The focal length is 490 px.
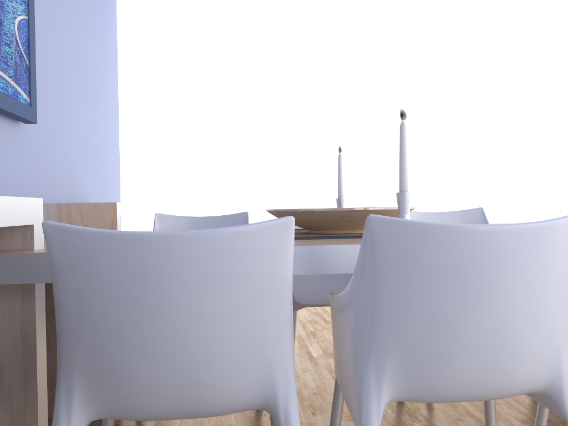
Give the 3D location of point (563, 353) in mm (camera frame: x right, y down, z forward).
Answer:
(559, 280, 982)

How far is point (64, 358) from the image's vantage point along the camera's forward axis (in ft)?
2.90

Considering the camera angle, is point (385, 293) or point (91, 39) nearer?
point (385, 293)

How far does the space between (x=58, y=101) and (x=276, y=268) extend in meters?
2.23

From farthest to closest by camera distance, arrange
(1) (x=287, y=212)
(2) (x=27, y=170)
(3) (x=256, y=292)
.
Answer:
(2) (x=27, y=170) → (1) (x=287, y=212) → (3) (x=256, y=292)

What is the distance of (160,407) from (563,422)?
1604 mm

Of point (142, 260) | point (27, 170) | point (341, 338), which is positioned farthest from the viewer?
point (27, 170)

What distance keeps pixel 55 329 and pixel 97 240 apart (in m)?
1.33

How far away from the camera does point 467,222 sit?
2.49 metres

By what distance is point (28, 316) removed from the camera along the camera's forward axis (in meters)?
1.13

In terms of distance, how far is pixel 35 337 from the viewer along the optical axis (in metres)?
1.13

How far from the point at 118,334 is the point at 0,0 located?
1610 mm

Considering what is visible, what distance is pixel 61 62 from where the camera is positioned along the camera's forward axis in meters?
2.70

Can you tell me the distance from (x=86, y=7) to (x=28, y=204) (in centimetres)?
257

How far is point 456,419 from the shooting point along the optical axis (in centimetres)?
185

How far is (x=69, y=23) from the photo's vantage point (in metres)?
2.83

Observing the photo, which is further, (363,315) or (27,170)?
(27,170)

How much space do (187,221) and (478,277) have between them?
5.58 ft

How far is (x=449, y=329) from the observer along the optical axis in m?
0.91

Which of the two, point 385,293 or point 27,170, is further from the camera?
point 27,170

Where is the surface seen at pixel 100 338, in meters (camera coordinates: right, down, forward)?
(-0.32, 0.22, 0.85)

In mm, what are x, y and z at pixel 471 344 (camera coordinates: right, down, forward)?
(347, 245, 913)

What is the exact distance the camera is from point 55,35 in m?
2.61
